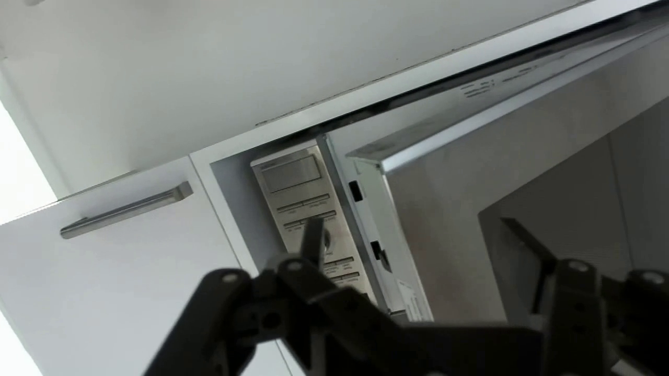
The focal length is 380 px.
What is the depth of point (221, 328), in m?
0.092
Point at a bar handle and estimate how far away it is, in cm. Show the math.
Position in the image: (126, 209)
Endpoints: (60, 234), (191, 188)
Apparent span = sqrt((191 - 60)^2 + (234 - 188)^2) = 139 px
True span: about 17.4 cm
Depth = focal length * true span / apparent span = 380 * 17.4 / 139 = 47.6 cm
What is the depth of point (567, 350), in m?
0.077
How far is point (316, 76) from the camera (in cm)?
76.0
